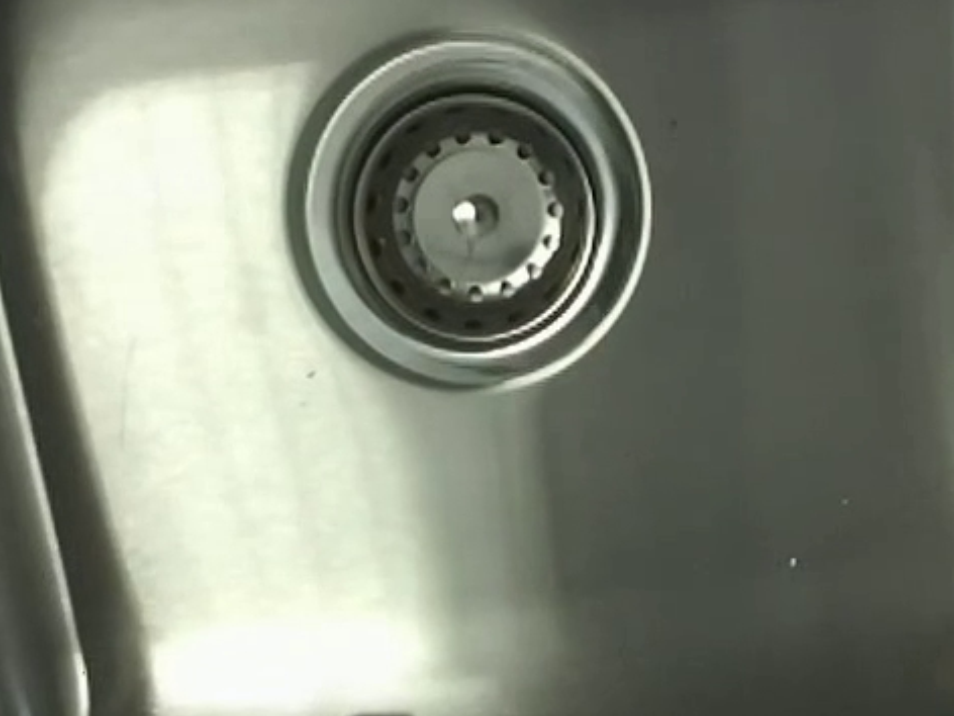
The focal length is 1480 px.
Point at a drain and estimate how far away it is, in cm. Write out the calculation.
Position in the image: (475, 197)
Edge pixels: (470, 37), (470, 387)
Size in the image = 387 - 37 = 350 px
Physical size: about 11.5 cm
Depth = focal length * physical size / size in the image = 1480 * 11.5 / 350 = 48.6 cm
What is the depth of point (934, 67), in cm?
47.3
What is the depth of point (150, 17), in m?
0.480
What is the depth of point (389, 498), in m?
0.528
